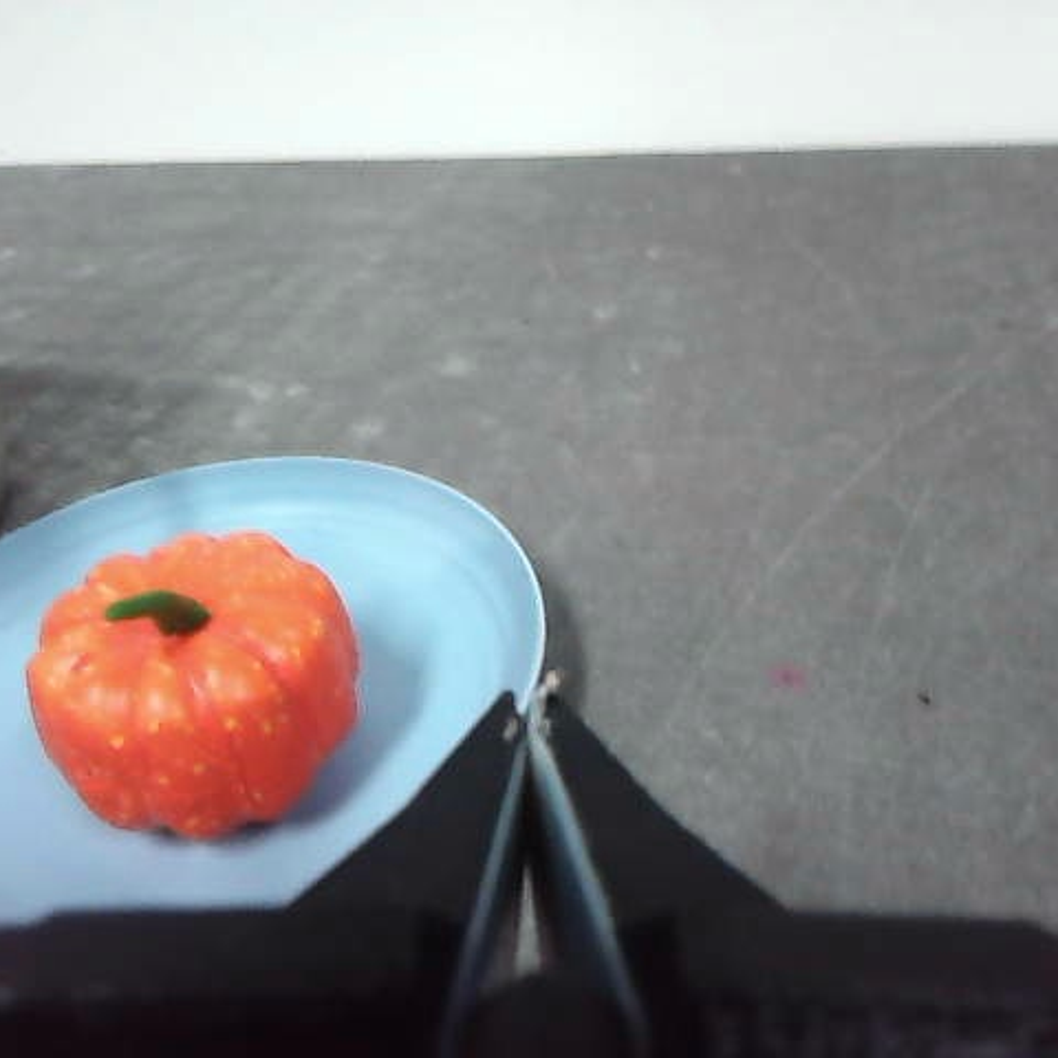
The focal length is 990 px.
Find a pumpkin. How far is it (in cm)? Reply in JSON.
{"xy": [190, 677], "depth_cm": 23.1}
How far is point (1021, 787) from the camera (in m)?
0.25
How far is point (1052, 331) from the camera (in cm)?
44.3
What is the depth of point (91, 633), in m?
0.24
